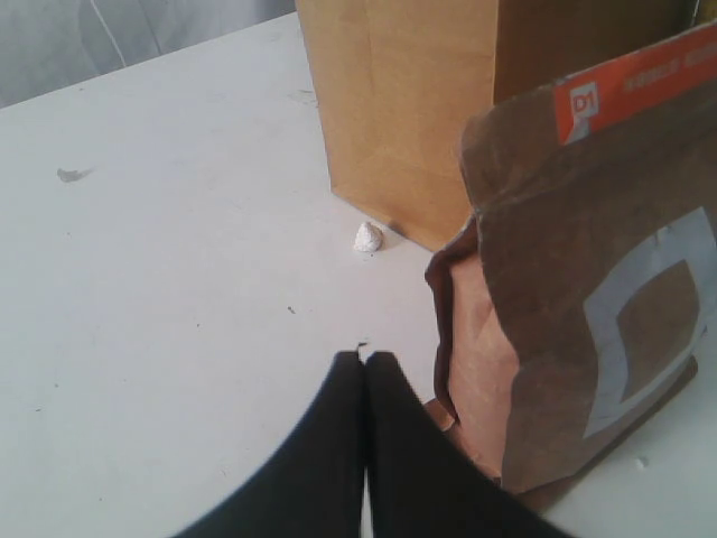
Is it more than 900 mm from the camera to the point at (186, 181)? no
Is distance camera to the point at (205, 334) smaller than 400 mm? yes
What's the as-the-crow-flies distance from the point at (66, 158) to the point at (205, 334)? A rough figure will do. ~292 mm
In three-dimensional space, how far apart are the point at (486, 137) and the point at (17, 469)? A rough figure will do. ~282 mm
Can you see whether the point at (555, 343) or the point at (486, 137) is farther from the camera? the point at (555, 343)
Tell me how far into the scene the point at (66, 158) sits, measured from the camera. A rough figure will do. ~514 mm
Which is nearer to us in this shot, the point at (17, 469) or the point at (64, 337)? the point at (17, 469)
